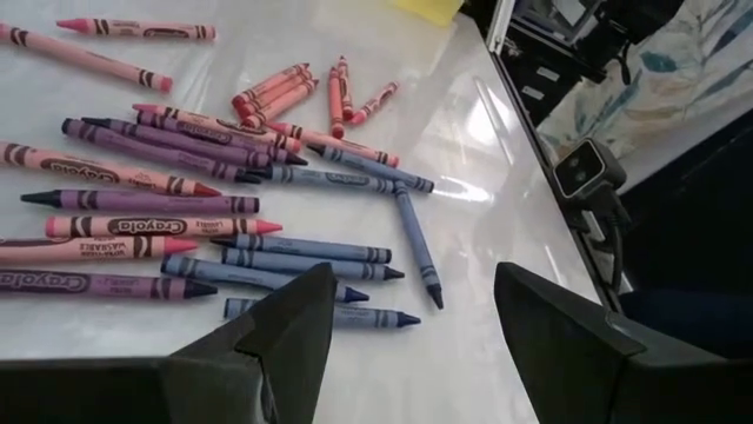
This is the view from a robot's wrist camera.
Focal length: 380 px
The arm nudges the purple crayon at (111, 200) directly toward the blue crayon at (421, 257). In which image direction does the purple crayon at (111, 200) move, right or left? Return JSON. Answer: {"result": "right"}
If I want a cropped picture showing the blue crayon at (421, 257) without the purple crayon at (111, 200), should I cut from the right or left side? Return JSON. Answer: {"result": "left"}
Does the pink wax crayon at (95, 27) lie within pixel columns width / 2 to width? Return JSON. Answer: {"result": "no"}
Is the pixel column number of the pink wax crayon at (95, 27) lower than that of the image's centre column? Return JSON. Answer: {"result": "yes"}
